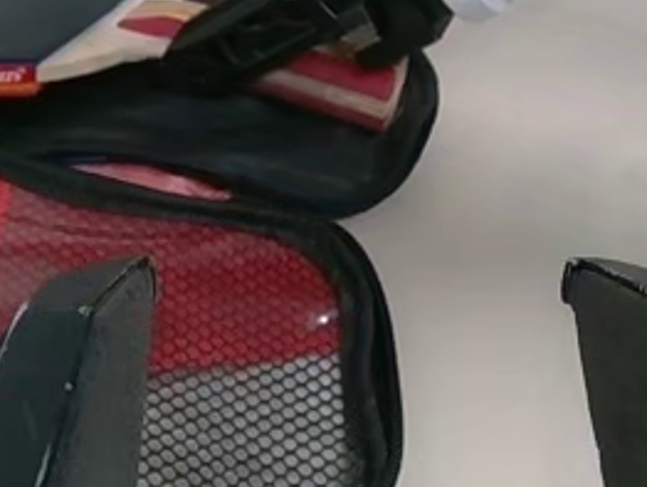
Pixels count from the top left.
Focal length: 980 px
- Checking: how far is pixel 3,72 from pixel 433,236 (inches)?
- ~5.7 inches.
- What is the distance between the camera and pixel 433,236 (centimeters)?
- ~30.4 centimeters.
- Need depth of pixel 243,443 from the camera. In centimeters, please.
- ~24.3 centimeters.
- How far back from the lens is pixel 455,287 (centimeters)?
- ~28.8 centimeters.
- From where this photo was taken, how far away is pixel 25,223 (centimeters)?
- ~28.7 centimeters.
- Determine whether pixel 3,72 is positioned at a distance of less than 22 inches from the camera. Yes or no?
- Yes.
